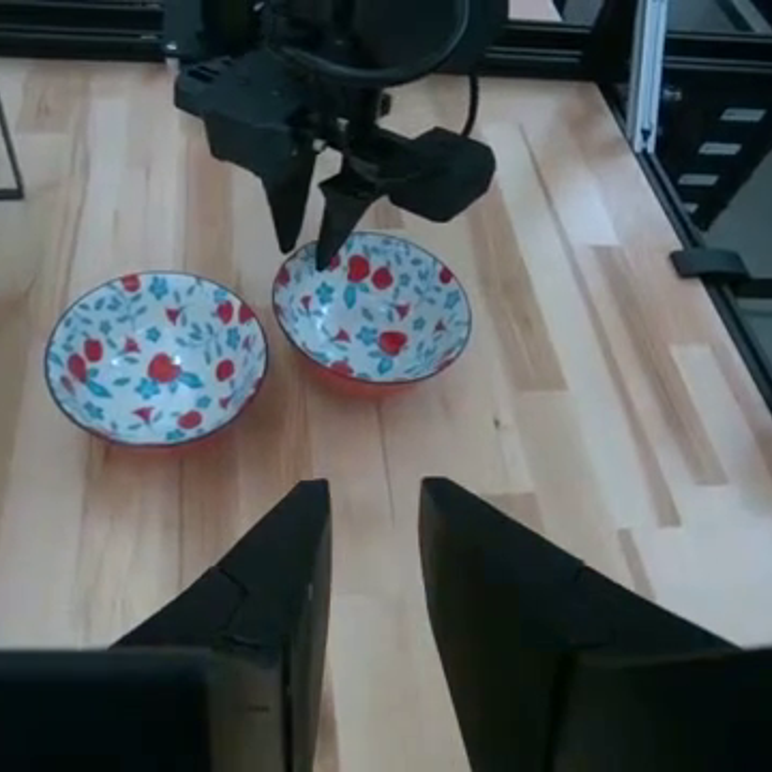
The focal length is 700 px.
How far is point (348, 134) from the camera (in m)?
0.366
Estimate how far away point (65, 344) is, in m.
0.388
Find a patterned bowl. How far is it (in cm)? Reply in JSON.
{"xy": [157, 361], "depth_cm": 43.1}
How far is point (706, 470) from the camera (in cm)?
44.0
